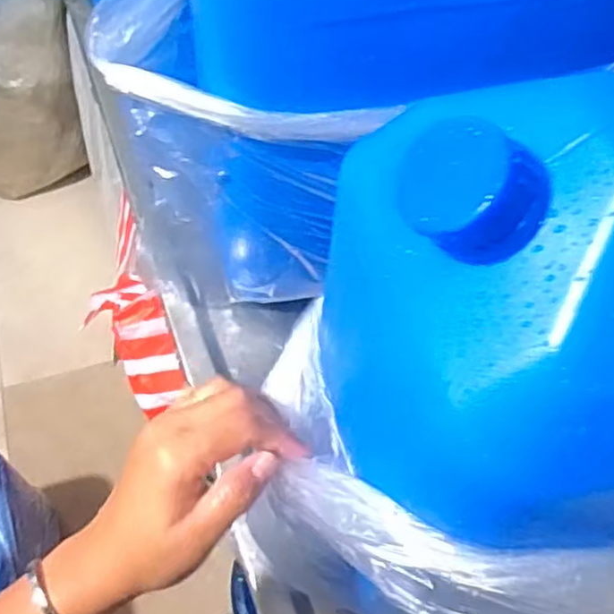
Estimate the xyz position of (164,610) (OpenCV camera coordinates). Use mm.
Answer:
(-296, 617, 1356)

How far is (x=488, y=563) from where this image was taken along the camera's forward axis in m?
0.280

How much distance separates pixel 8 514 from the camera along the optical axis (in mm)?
1026

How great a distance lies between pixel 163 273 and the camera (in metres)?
0.629

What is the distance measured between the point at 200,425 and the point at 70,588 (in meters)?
0.106

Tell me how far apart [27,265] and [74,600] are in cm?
141.5

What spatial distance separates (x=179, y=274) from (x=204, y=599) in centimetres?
100.0

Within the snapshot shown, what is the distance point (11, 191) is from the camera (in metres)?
1.624

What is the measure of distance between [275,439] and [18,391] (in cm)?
130.2

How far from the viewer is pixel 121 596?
0.330 meters

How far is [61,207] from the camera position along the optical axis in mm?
1643

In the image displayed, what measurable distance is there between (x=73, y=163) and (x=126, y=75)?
1.284m

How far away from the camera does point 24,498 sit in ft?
3.535

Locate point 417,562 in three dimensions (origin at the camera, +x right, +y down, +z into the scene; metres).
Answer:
(0.045, 0.108, 0.291)

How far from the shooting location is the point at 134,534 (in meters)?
0.323

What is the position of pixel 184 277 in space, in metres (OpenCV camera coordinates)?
(-0.118, -0.029, 0.624)

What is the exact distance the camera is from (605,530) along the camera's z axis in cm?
27.1
